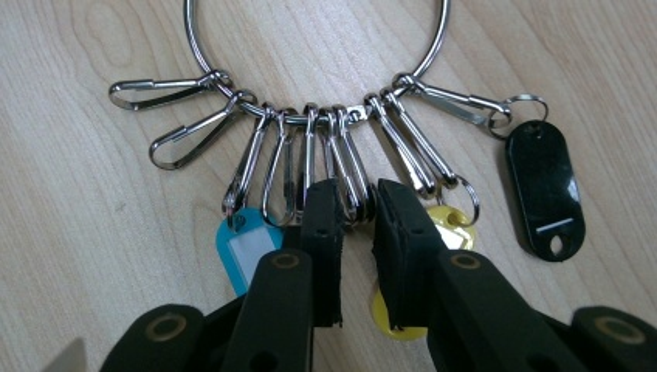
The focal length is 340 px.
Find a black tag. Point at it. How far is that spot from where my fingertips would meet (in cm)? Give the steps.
Where the fingertips would meet: at (354, 205), depth ~ 11.2 cm
Black tag: at (536, 151), depth ~ 10.9 cm
Forward = object depth - fingertip depth = 10.9 - 11.2 = -0.3 cm
Right of the fingertips ~ 5.9 cm
Down from the fingertips ~ -1.8 cm
Total distance = sqrt(forward**2 + right**2 + down**2) = sqrt((-0.3)**2 + 5.9**2 + (-1.8)**2) = 6.2 cm
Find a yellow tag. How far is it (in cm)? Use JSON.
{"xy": [448, 217], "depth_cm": 11.0}
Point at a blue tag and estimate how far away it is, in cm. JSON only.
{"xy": [242, 245], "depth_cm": 10.5}
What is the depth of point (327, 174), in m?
0.114
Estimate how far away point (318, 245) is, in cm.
7.2
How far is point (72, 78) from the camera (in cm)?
11.4
